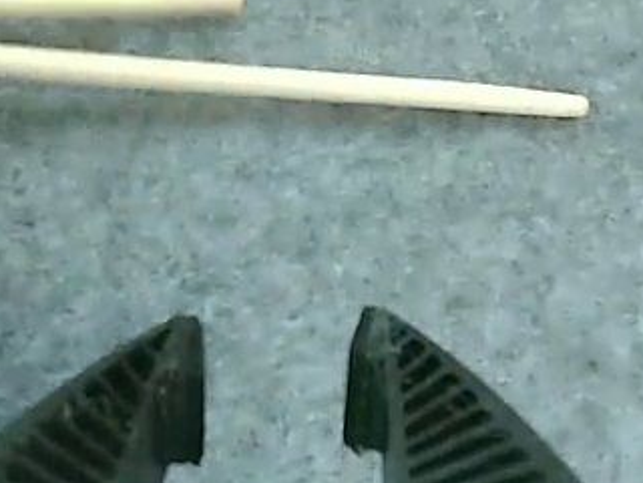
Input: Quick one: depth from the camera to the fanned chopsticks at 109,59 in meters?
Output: About 0.163 m
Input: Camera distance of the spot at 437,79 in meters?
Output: About 0.185 m
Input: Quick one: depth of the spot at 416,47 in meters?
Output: About 0.186 m
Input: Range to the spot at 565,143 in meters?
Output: About 0.188 m
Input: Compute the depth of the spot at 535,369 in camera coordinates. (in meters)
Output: About 0.173 m
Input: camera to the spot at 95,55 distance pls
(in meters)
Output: About 0.162 m
